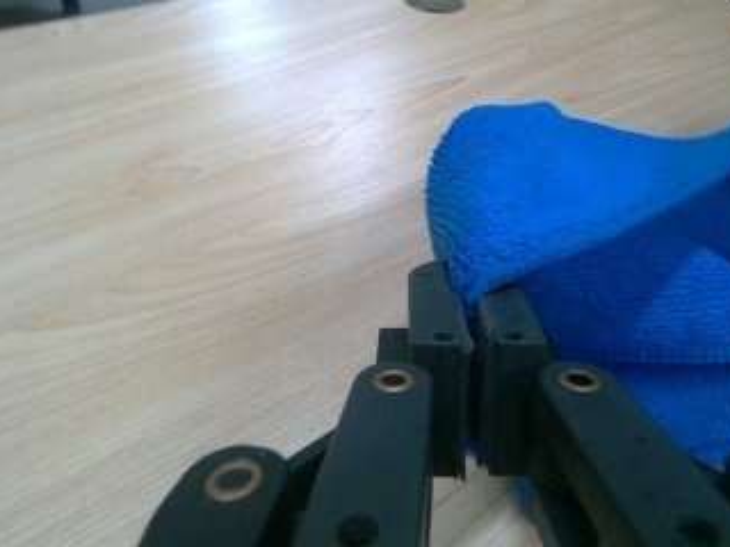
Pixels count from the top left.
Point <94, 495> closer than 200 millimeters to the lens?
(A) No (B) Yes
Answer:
(B) Yes
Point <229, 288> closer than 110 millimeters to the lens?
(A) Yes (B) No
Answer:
(B) No
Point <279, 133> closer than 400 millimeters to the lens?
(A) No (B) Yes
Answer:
(B) Yes
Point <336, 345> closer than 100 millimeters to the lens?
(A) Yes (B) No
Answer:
(B) No
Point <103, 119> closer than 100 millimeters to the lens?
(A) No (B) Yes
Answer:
(A) No
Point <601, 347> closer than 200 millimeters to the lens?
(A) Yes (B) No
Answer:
(A) Yes
